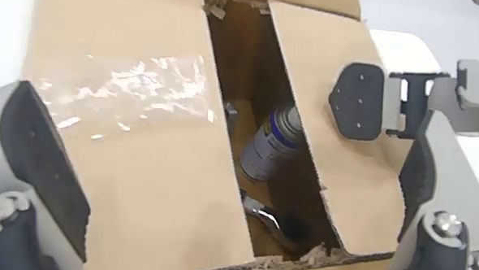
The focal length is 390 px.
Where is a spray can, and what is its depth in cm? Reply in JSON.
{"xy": [273, 141], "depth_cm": 36.9}
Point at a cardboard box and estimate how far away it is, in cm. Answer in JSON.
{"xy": [123, 56], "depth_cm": 26.1}
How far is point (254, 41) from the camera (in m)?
0.40
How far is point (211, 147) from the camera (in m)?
0.25
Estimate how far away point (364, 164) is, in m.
0.28
